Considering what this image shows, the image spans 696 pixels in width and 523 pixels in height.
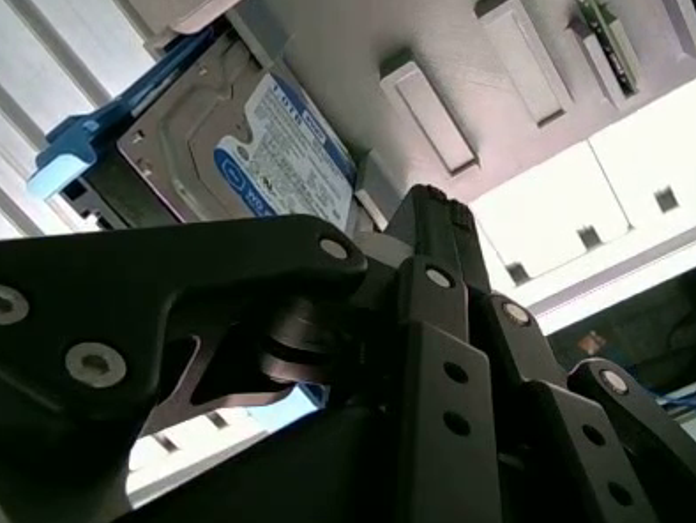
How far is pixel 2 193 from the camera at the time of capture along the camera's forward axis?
35.2cm

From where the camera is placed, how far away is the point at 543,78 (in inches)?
11.38

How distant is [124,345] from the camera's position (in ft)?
0.26

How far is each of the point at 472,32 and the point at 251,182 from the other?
130 mm

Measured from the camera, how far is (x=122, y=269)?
9.1 centimetres

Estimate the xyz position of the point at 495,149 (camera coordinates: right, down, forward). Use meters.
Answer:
(0.067, -0.051, 0.313)

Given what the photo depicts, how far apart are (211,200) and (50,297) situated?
109 mm

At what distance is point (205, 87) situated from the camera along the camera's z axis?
21.9 centimetres

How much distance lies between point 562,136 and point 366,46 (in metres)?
0.10

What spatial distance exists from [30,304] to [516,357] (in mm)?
69

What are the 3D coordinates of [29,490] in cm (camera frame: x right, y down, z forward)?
(-3.3, 2.3, 7.2)

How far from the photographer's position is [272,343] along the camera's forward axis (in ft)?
0.37

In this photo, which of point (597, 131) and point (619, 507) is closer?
point (619, 507)

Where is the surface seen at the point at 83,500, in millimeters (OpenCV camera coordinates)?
(-28, 25, 74)

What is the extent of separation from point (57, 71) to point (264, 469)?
292 mm

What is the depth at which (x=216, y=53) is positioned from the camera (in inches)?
9.48

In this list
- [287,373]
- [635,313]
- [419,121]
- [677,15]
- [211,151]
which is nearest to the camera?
[287,373]

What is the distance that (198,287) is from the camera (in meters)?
0.09

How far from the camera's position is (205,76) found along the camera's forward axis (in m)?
0.22

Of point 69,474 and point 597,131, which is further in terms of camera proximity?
point 597,131

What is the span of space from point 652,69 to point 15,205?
0.31m

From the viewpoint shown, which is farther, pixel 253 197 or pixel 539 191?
pixel 539 191

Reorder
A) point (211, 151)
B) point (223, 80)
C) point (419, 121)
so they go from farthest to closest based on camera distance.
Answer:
point (419, 121) → point (223, 80) → point (211, 151)
